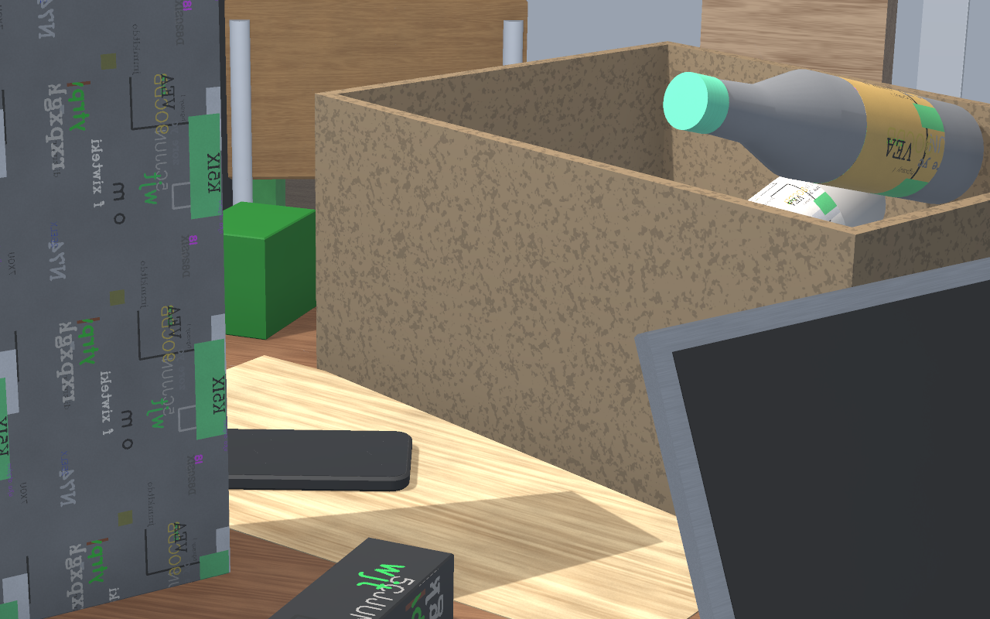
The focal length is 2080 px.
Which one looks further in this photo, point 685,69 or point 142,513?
point 685,69

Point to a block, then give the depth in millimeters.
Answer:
(267, 268), 1307 millimeters

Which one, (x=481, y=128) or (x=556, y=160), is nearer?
(x=556, y=160)

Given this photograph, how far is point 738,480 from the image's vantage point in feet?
2.460

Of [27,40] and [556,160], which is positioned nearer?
[27,40]

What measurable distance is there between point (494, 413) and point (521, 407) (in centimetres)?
2.4

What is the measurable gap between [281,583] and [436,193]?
10.70 inches

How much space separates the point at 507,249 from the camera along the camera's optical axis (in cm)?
111.4

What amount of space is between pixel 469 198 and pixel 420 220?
0.152 feet

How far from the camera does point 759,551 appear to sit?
0.750 m

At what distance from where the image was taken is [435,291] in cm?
116.7

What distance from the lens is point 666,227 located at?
3.355 feet

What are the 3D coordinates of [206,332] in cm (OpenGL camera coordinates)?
(-13.0, -1.0, -93.9)

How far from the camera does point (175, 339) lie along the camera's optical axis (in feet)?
3.056

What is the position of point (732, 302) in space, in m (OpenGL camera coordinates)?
(0.114, 0.004, -0.999)

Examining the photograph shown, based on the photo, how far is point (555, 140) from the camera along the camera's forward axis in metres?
1.347

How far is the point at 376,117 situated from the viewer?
1178 mm

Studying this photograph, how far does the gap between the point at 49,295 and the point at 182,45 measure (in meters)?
0.122
